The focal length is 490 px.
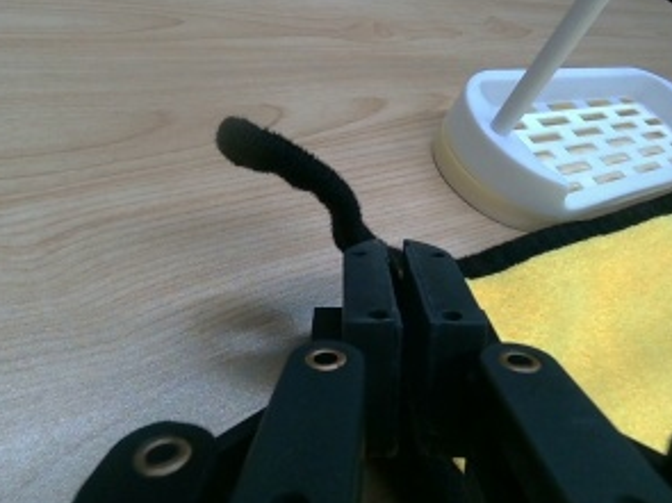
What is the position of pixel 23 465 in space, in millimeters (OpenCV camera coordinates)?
(-59, 41, 93)

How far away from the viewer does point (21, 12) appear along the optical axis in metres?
0.181

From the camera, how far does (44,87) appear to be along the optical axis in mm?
159

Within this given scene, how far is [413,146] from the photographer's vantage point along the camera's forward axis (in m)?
0.198

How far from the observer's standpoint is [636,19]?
1.379ft

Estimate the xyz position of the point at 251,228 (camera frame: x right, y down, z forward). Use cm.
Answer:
(-2.5, -0.7, 14.7)

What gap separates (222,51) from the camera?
20.3cm

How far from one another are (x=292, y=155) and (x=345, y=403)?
47 millimetres

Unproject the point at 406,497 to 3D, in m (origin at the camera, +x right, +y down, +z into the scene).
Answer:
(0.013, 0.047, 0.092)

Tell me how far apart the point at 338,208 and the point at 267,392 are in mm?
48

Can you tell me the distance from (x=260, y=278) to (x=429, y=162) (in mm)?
93

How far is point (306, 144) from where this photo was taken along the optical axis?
180mm

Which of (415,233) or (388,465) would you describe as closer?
(388,465)

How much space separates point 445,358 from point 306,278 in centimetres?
7.0

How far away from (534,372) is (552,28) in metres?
0.346

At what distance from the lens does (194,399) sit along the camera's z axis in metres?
0.110

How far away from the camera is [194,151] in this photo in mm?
161

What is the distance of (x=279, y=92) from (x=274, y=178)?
2.01 inches

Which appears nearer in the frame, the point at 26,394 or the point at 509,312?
the point at 26,394

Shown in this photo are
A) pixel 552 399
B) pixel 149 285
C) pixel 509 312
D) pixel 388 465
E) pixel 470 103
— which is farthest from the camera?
pixel 470 103

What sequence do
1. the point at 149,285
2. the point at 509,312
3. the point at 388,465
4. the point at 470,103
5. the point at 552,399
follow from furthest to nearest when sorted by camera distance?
the point at 470,103, the point at 509,312, the point at 149,285, the point at 388,465, the point at 552,399

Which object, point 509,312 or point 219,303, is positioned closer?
point 219,303

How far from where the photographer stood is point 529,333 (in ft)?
0.486
